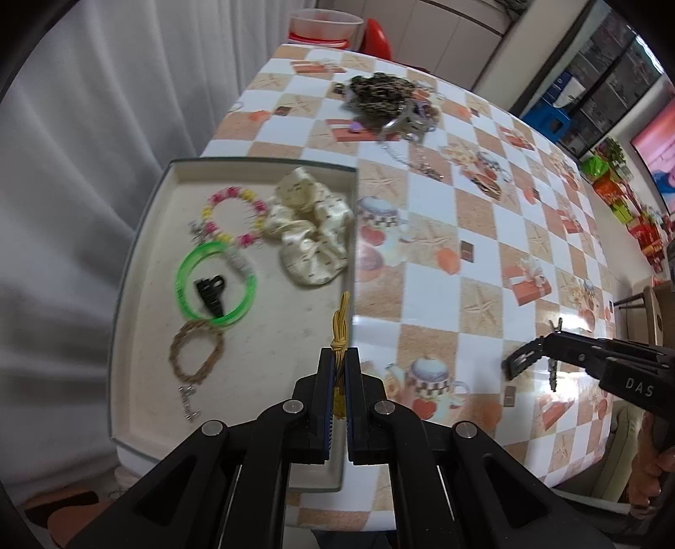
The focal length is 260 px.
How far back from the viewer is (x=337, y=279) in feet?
0.788

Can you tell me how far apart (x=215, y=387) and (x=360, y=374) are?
0.160 metres

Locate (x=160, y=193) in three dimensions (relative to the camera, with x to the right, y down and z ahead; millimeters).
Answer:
(-191, -102, 216)

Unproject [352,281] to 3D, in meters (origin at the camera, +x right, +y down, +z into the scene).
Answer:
(0.012, -0.007, 0.229)

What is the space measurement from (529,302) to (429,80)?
0.468m

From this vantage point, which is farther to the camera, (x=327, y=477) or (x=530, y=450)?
(x=530, y=450)

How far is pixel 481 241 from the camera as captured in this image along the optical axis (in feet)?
0.947

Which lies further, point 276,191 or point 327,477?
point 276,191

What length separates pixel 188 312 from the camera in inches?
7.89

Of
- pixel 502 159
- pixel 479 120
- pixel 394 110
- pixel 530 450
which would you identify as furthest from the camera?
pixel 479 120

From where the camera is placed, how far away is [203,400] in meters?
0.191

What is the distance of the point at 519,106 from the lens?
3.696 ft

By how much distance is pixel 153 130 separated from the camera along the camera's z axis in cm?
36.1

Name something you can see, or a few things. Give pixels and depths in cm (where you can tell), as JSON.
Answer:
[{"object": "chair", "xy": [651, 303]}, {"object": "brown braided bracelet", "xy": [196, 352]}, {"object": "yellow elastic hair tie", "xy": [340, 327]}, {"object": "shallow tray", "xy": [139, 236], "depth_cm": 19.6}, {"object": "cream scrunchie", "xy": [312, 230], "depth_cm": 22.5}, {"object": "small black clip", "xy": [209, 294], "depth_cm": 20.0}]

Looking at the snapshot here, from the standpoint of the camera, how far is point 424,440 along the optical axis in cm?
6.1

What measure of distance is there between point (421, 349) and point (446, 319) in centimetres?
4.3

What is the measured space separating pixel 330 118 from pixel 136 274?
0.311m

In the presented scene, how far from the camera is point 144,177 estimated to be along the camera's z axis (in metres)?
0.394
